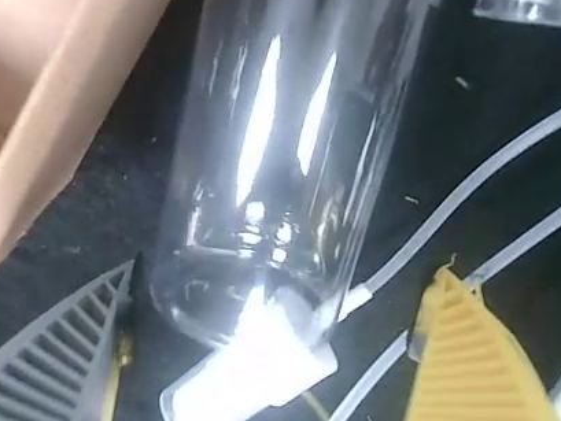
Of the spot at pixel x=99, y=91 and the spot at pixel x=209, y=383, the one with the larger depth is the spot at pixel x=209, y=383.
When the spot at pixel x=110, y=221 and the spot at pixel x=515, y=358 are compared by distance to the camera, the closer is the spot at pixel x=515, y=358.
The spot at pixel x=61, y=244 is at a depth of 16.0 centimetres.
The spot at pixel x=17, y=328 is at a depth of 16.8 centimetres.
